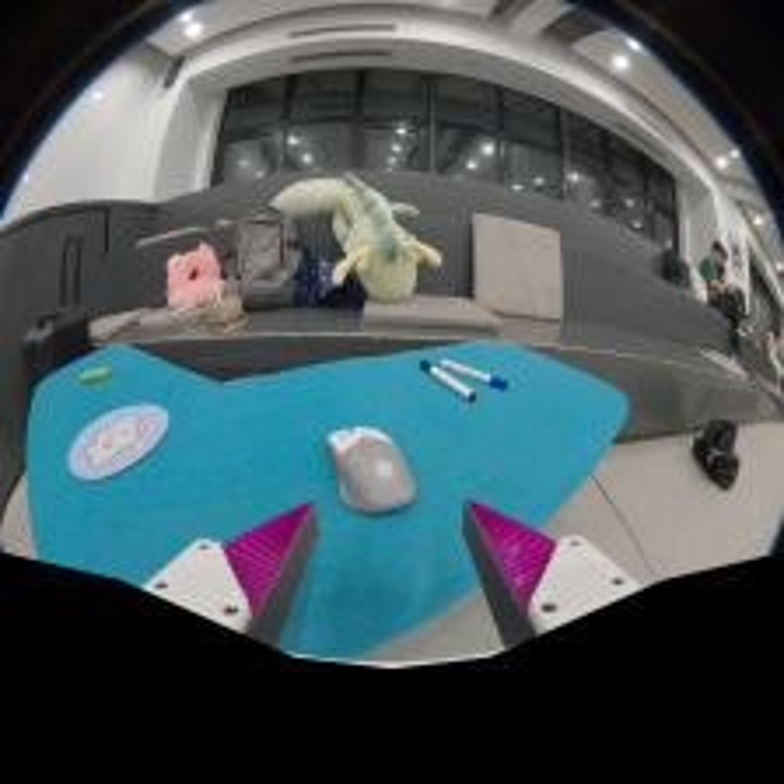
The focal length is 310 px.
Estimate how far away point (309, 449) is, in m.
0.332
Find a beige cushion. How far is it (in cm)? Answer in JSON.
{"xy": [519, 267], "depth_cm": 122.5}
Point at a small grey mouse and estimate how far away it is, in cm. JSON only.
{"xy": [372, 474], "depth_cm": 25.7}
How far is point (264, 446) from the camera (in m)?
0.329
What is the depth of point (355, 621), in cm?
16.5
